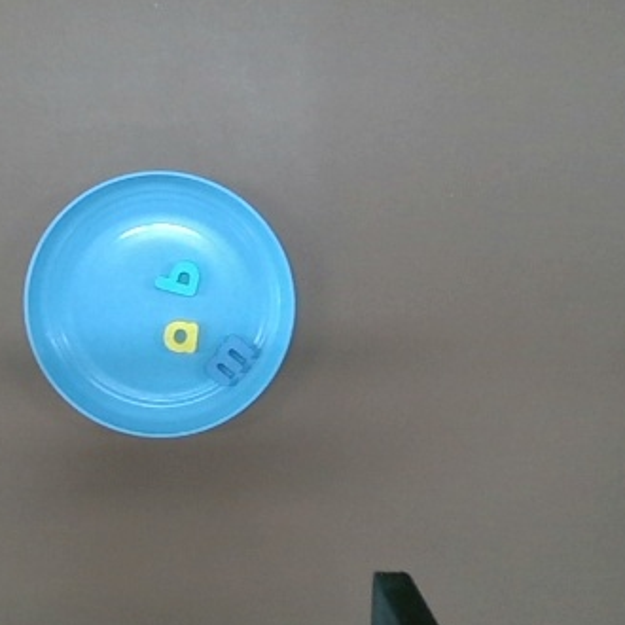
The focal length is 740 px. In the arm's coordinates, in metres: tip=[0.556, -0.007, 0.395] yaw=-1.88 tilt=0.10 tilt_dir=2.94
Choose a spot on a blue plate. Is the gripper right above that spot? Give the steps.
Blue plate: pixel (158, 303)
Going straight down, the gripper lands at: (185, 297)
Offset right in the image ≈ -0.021 m
Offset up in the image ≈ -0.004 m
Image right, in the arm's axes = (cos(yaw), sin(yaw)) = (cos(-1.88), sin(-1.88)) = (-0.304, -0.953)
Image up, in the arm's axes = (-sin(yaw), cos(yaw)) = (0.953, -0.304)
Move = offset right * image right + offset up * image up = -0.021 * (-0.304, -0.953) + (-0.004) * (0.953, -0.304) = (0.003, 0.021) m
New position = tip + move = (0.556, -0.007) + (0.003, 0.021) = (0.559, 0.014) m
Length of the move = sqrt(0.003^2 + 0.021^2) = 0.021 m
Lined up (within 0.02 m)? 0.021 >= 0.02, so no
